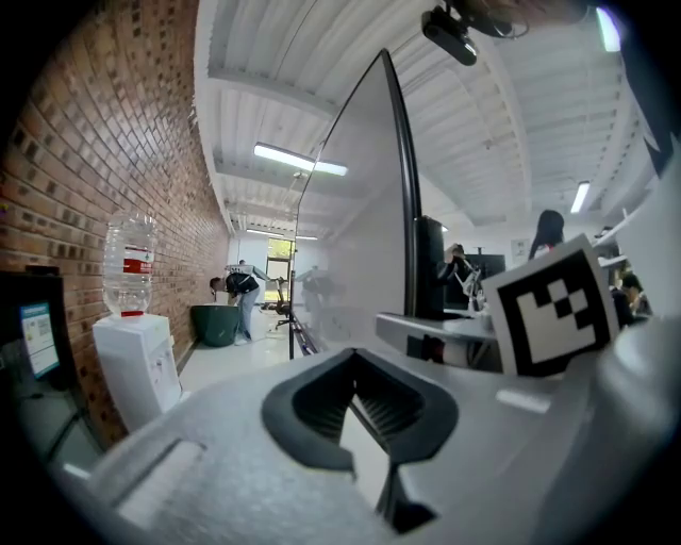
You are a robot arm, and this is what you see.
Input: Tell me how far into the scene point (x=429, y=182) sits, measured from the camera.
Output: Point (x=429, y=182) sits about 1.98 m away.
Input: How far back from point (x=256, y=163) is point (x=248, y=191) along the optical axis?
Output: Depth difference is 0.71 m.
Input: Tell me the distance between point (x=433, y=180) and point (x=429, y=182).
Output: Roughly 0.13 m.
Input: Please give distance of point (x=248, y=191) from point (x=209, y=160).
Output: The distance is about 1.37 m.
Input: I'd like the distance from the camera to point (x=209, y=160).
Output: The depth is 1.34 m.
